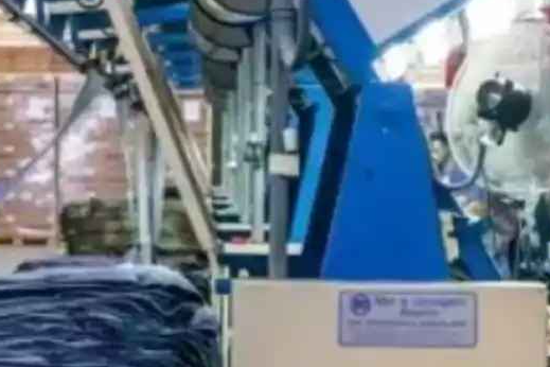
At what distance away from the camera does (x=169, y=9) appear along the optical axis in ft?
24.5

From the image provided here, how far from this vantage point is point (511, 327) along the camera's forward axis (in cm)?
404

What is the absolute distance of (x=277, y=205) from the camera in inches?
166

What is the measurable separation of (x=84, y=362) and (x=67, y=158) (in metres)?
14.2

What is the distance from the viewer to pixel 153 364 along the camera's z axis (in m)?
5.19

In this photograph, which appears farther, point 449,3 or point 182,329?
point 182,329

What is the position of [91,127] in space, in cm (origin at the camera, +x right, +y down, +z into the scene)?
(-226, -69, 1922)

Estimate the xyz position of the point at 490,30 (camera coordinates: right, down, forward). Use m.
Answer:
(0.83, -0.59, 6.13)

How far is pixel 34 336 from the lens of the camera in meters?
5.22

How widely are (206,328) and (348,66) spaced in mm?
1540

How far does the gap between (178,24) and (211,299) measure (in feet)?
8.16

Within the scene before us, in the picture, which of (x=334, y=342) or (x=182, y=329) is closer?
(x=334, y=342)

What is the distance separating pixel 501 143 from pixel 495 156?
6.0 inches

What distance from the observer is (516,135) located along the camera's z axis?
19.2 feet

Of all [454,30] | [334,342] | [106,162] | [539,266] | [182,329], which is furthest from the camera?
[106,162]

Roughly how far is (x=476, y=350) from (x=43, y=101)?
16073mm

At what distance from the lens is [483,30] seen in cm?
630

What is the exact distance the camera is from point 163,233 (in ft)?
38.3

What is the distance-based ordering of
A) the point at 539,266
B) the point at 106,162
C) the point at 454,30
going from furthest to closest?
the point at 106,162 → the point at 454,30 → the point at 539,266

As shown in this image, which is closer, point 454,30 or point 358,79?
point 358,79

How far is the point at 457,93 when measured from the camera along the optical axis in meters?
5.93

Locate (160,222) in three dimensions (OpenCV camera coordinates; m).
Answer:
(-0.80, 0.27, 10.91)

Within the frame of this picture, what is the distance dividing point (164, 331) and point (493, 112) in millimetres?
1394
